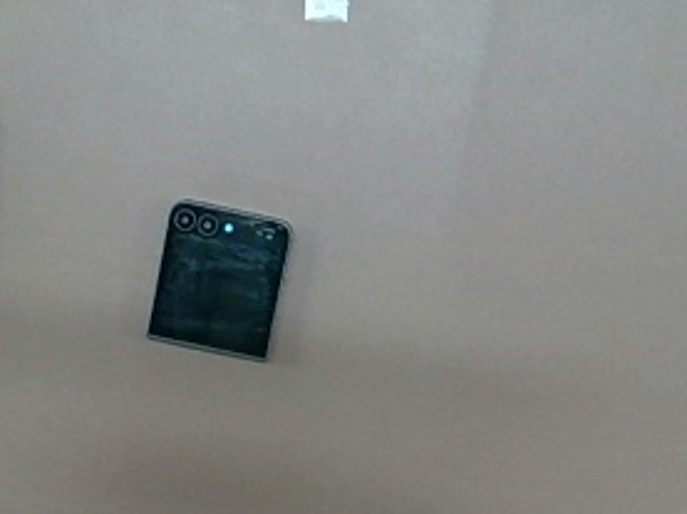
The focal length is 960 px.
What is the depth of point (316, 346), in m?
0.57
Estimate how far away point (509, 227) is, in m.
0.56
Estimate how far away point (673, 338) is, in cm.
57.1
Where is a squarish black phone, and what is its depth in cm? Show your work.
Pixel: (224, 259)
Endpoints: (206, 348), (232, 209)
Span in pixels = √((232 - 206)² + (348 - 209)²) = 141 px
Real span ≈ 8.3 cm
Distance from the camera = focal length × real span / span in pixels = 960 × 8.3 / 141 = 56.5 cm
